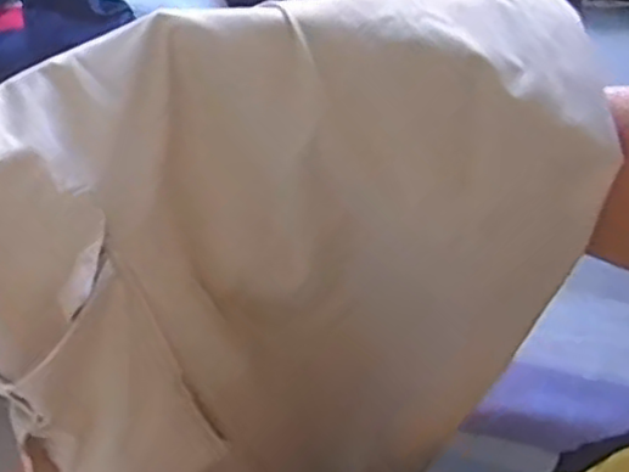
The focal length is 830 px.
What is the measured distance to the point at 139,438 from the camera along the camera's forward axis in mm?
306

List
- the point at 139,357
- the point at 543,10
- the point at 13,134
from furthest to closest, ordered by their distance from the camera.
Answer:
the point at 543,10 > the point at 139,357 > the point at 13,134

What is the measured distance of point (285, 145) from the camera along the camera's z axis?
303 mm

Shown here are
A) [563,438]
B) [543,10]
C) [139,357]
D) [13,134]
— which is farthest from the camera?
[563,438]

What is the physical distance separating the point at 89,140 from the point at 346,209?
0.106 metres

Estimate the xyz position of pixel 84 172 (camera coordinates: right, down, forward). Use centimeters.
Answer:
(-7.7, -2.1, 26.8)

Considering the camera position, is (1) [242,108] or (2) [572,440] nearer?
(1) [242,108]

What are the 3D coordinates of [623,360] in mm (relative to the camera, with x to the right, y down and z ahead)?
(326, 130, 956)

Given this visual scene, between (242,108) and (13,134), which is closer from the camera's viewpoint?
(13,134)

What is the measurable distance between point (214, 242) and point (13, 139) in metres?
0.085

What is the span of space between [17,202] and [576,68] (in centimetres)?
21.4

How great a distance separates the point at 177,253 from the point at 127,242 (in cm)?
2.4

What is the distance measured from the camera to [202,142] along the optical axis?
0.975 feet

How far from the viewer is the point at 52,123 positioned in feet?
0.885

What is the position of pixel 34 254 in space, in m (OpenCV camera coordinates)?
(-0.093, 0.006, 0.266)

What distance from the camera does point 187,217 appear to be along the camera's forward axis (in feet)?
0.981

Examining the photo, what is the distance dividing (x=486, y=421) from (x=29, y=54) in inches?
28.82

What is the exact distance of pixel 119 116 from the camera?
10.79 inches

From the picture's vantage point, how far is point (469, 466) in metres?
1.026

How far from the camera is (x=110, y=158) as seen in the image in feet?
0.893

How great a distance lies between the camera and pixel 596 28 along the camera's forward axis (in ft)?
3.805

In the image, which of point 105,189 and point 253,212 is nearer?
point 105,189

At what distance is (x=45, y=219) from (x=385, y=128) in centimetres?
12.5
